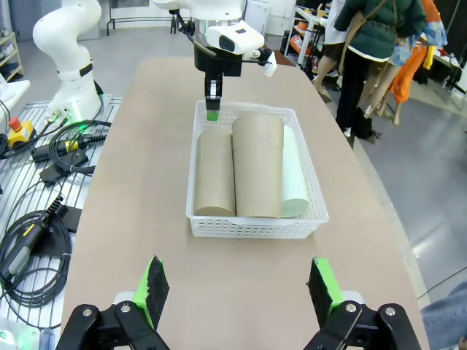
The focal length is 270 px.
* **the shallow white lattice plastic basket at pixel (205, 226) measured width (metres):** 0.211
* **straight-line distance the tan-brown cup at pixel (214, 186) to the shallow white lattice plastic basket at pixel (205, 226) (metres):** 0.061
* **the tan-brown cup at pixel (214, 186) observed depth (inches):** 15.5
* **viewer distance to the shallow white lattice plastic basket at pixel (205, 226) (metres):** 0.386
